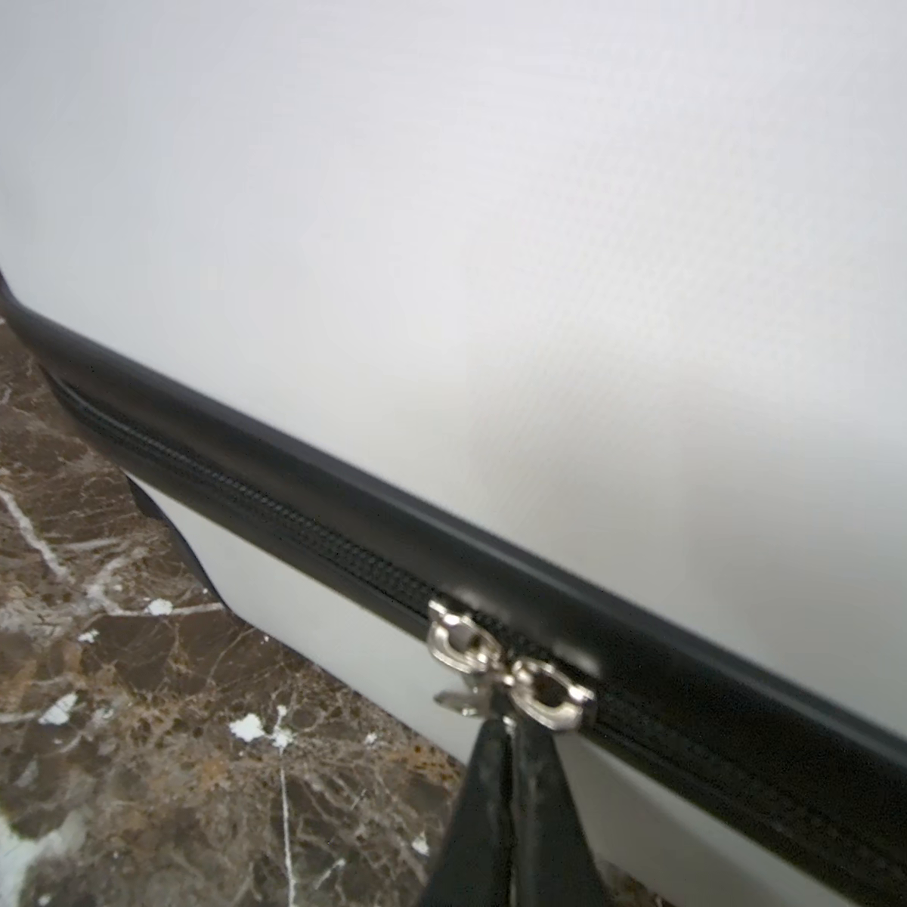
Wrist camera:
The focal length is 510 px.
Q1. Is the target, the zippers at <292, 518>, left or right of where the fingers are?
A1. left

Q2. Along the gripper's forward direction, how far do the fingertips have left to the zippers at <292, 518>? (in metres) Just the number.
A2. 0.014

Q3. In the wrist image, what vertical offset does the zippers at <292, 518> have from the end effector's pointing axis? (in metres) Just the number. Positive means up.
A3. 0.036

